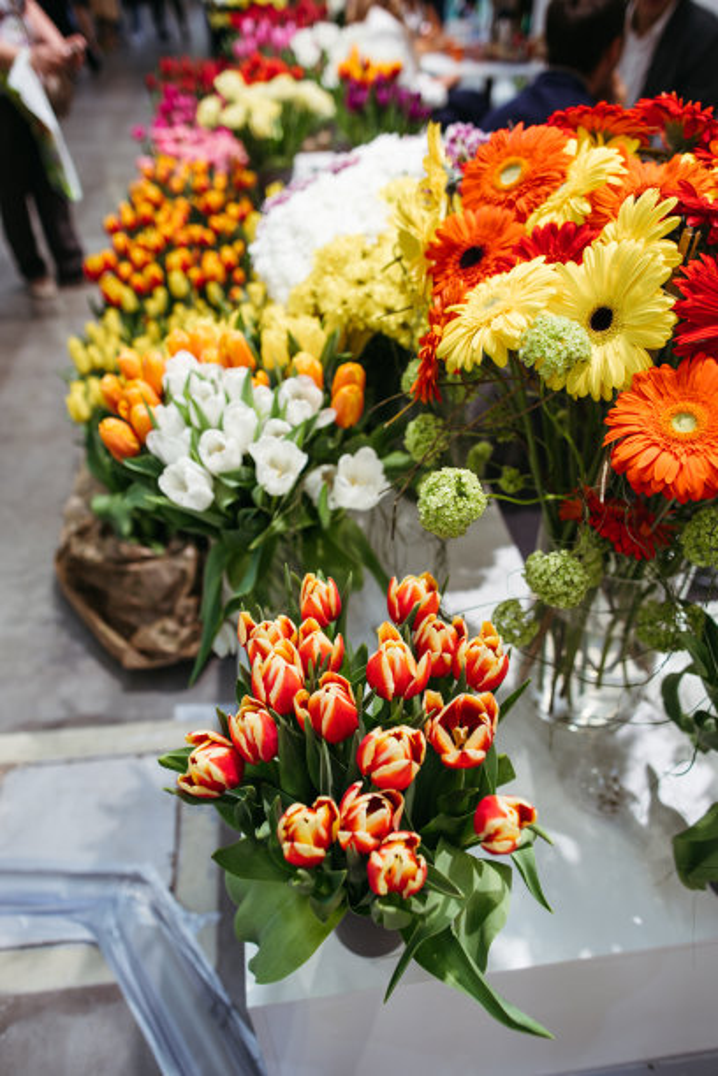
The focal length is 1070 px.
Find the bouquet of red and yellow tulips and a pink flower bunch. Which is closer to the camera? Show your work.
Bouquet of red and yellow tulips: at (368, 788), depth ≈ 83.0 cm
Pink flower bunch: at (199, 145), depth ≈ 269.2 cm
Comparison: 83.0 < 269.2
Closer: bouquet of red and yellow tulips
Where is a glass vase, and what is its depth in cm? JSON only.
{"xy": [592, 658], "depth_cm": 113.4}
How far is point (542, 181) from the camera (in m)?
0.879
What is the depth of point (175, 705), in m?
1.741
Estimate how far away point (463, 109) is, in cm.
270.4
